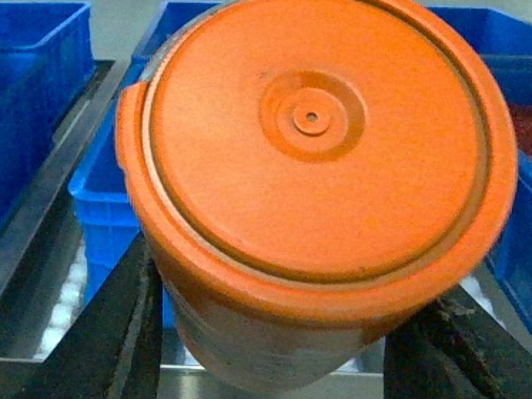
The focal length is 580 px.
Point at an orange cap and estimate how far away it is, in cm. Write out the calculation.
Pixel: (318, 150)
Edges: (194, 27), (451, 284)
Size in the image = √((451 − 194)² + (284 − 27)²) = 363 px
Physical size ≈ 4.1 cm
Depth = focal length × physical size / size in the image = 580 × 4.1 / 363 = 6.6 cm
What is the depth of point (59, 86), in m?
1.076
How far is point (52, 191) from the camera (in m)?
0.815
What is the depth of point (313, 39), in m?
0.068
